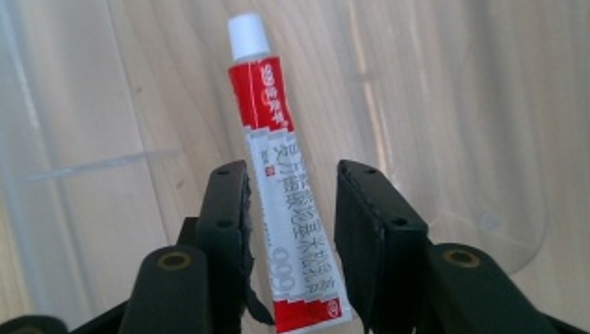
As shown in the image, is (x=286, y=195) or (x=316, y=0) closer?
(x=286, y=195)

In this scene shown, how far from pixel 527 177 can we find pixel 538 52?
0.057 metres

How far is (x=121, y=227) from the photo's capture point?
6.58 inches

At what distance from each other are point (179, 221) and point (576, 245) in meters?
0.188

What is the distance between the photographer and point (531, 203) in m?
0.199

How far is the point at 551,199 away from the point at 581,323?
6.5 centimetres

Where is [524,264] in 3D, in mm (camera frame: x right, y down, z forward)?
(108, 46, 200)

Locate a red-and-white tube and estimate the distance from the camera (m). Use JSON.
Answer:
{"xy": [284, 193], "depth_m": 0.151}

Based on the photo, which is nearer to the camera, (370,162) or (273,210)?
(273,210)

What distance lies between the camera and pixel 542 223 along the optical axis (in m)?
0.200

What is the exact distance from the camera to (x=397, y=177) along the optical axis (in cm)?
18.6

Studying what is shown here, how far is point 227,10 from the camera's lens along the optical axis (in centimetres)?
16.9

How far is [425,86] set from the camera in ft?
0.609

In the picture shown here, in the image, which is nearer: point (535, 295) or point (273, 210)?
point (273, 210)

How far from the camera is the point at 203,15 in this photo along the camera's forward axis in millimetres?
167

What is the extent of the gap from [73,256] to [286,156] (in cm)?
10.1

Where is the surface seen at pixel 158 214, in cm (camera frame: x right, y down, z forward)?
(-5.9, 2.0, 16.9)

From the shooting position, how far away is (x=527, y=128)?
196 millimetres
